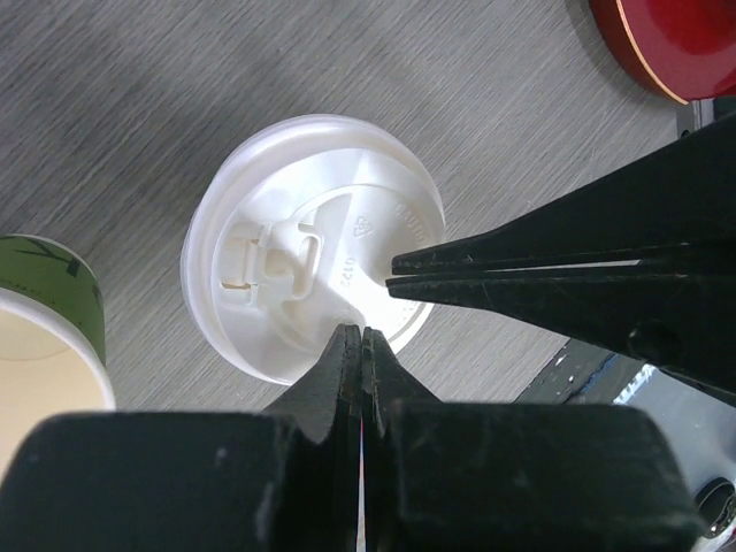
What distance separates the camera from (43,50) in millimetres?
185

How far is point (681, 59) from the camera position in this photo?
33.2 cm

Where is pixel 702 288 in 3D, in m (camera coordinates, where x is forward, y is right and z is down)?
(0.076, 0.056, 0.002)

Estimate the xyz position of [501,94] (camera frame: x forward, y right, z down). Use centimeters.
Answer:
(28.2, 8.3, -11.5)

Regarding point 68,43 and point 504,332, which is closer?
point 68,43

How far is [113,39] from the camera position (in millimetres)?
193

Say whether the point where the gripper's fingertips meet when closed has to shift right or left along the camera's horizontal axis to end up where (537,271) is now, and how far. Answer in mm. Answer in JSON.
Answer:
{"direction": "right", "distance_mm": 42}

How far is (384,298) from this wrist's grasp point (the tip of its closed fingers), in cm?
1.4

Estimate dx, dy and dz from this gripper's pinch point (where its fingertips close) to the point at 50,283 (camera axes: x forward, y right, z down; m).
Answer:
(0.001, -0.104, -0.017)

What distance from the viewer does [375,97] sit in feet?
0.817

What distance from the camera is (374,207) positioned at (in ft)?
0.455

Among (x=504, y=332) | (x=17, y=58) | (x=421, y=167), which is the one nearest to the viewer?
(x=421, y=167)

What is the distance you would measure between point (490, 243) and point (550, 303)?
0.021 m

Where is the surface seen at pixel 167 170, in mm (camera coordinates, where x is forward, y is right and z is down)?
(218, -98, -52)

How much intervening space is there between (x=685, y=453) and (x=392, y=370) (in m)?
0.593

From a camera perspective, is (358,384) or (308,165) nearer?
(358,384)

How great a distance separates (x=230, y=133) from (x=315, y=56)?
5.9cm

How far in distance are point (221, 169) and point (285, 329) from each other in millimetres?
51

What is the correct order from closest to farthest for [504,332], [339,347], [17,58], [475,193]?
1. [339,347]
2. [17,58]
3. [475,193]
4. [504,332]

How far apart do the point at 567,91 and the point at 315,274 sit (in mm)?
255

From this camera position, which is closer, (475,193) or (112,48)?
(112,48)

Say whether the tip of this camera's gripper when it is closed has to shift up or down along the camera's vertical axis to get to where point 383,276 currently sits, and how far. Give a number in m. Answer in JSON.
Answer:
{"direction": "up", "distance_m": 0.019}

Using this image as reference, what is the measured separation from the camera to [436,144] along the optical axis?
0.898 ft

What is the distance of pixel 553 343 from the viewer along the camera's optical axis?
37.8 cm

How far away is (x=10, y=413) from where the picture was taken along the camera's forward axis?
0.182 meters

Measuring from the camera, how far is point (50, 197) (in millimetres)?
202

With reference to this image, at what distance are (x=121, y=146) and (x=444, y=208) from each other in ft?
0.603
